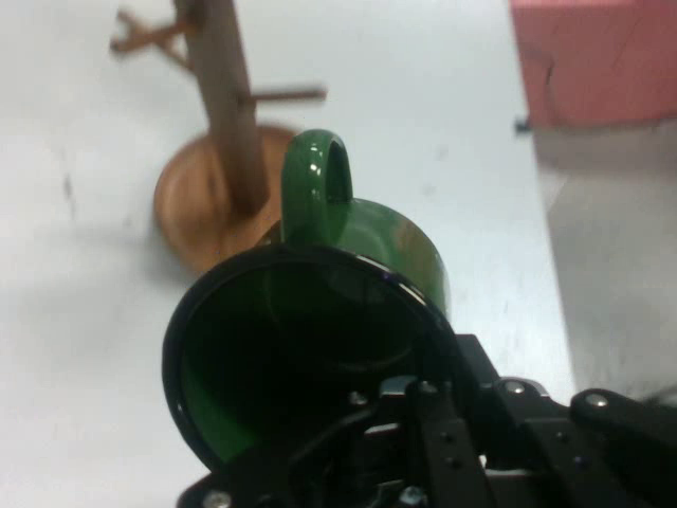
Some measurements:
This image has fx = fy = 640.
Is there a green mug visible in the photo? Yes, there is.
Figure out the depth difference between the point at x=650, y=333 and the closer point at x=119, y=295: That's about 61.7 centimeters.
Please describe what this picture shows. A black gripper is positioned at a dark-rimmed green mug, with another green mug and a wooden stand with pegs on a white surface beyond it.
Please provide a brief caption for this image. Green mugs beside a wooden mug tree
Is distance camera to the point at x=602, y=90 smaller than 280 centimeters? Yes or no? Yes.
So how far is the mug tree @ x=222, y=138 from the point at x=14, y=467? The distance is about 25.8 centimeters.
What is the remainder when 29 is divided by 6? The remainder when 29 is divided by 6 is 5.
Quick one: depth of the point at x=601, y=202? That's 122.7 centimeters.
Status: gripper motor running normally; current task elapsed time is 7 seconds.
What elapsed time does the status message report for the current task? 7 seconds
